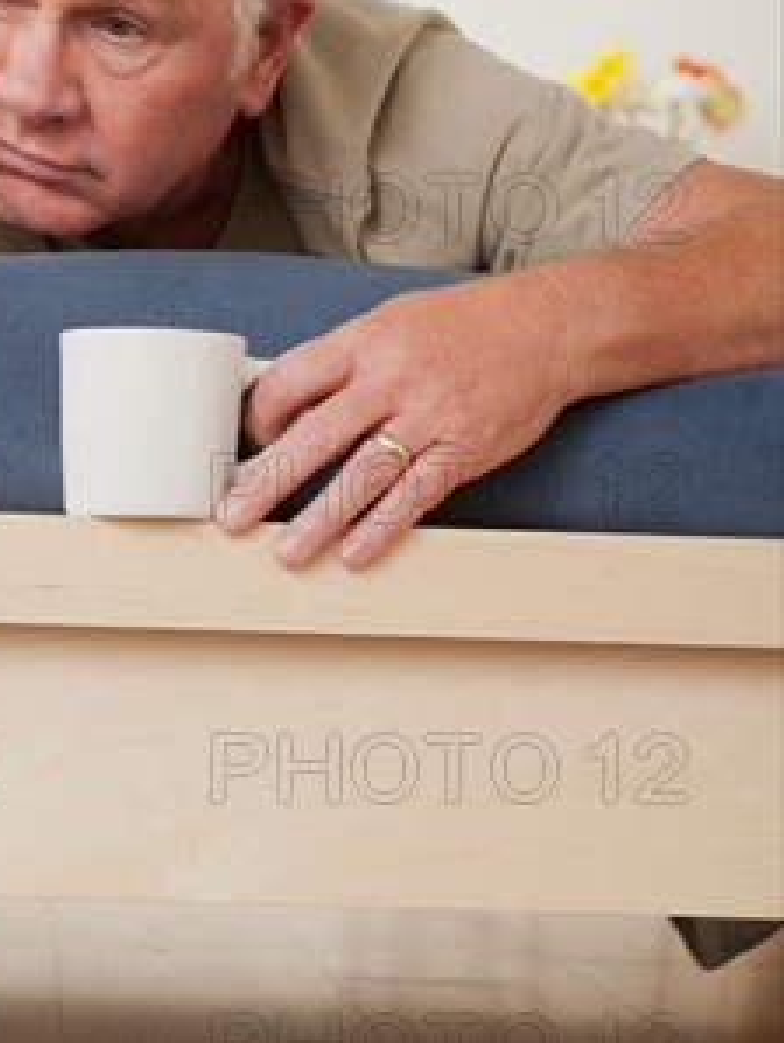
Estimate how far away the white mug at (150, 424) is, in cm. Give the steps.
Edge pixels: (59, 367), (266, 367)
True size ≈ 10.3 cm
Size in the image = 266 − 59 = 207 px
Focal length ≈ 2640 px
Depth = focal length × true size / size in the image = 2640 × 10.3 / 207 = 131.4 cm
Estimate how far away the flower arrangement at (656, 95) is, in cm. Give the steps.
Edge pixels: (588, 60), (742, 121)
True size ≈ 27.3 cm
Size in the image = √((742 − 588)² + (121 − 60)²) = 166 px
Depth = focal length × true size / size in the image = 2640 × 27.3 / 166 = 434.2 cm
